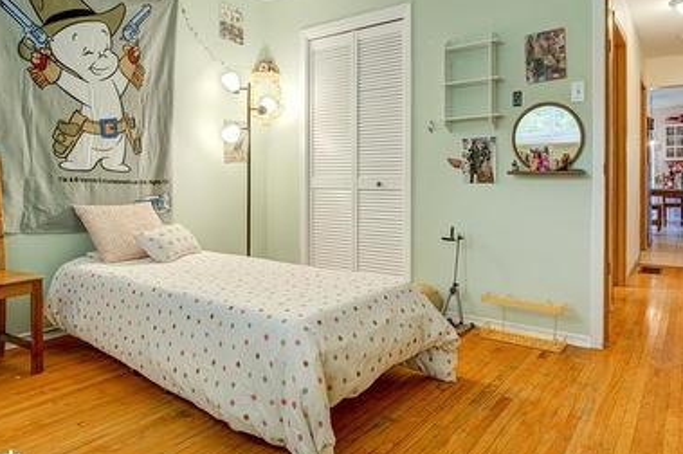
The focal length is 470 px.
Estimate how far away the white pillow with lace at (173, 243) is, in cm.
274.2
